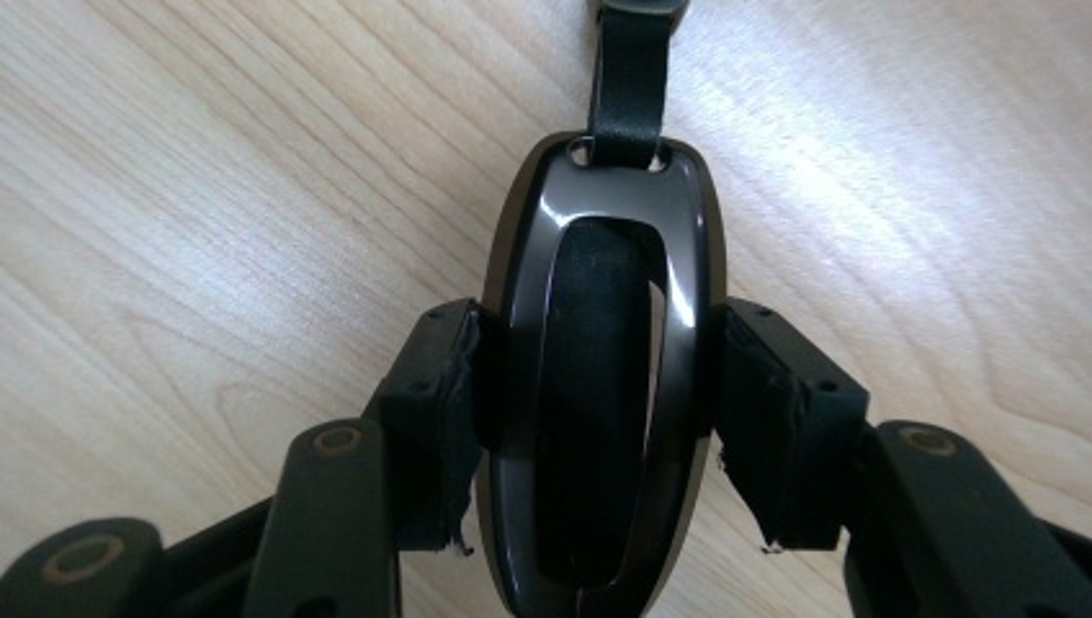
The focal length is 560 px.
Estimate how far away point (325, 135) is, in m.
0.128
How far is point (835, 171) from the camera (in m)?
0.123
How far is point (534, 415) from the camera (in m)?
0.091
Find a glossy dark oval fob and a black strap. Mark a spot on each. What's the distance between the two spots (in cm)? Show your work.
Glossy dark oval fob: at (598, 387), depth ≈ 9.1 cm
Black strap: at (629, 78), depth ≈ 8.4 cm
Offset in the image plane ≈ 4.8 cm
Depth offset = 9.1 - 8.4 = 0.7 cm
Distance = √(offset in the image plane² + depth offset²) = √(4.8² + 0.7²) = 4.9 cm
